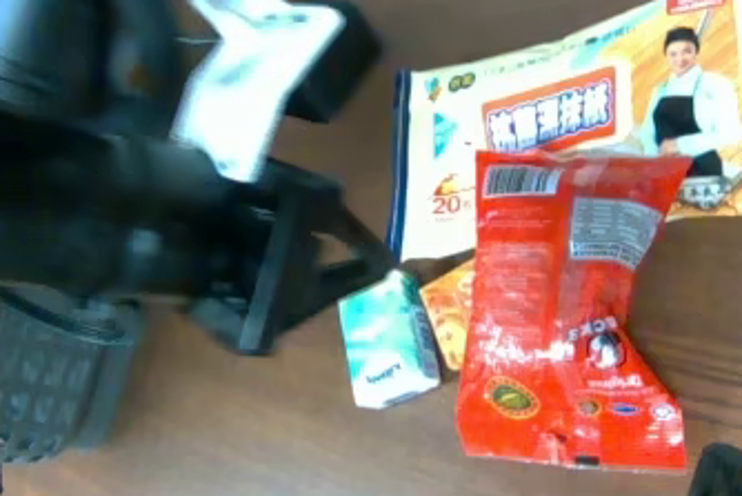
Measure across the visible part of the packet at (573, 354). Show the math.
Real size ≈ 15.1 cm
Endpoints: (571, 466), (578, 159)
Size in pixels = √((578 − 571)² + (466 − 159)²) = 307 px
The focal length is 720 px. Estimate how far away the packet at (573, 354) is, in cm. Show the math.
Depth = focal length × real size / size in pixels = 720 × 15.1 / 307 = 35.4 cm
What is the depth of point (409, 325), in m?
0.439
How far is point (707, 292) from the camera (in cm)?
35.4
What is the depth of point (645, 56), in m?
0.381
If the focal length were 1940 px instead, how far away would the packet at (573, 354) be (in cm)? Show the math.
Depth = focal length × real size / size in pixels = 1940 × 15.1 / 307 = 95.4 cm
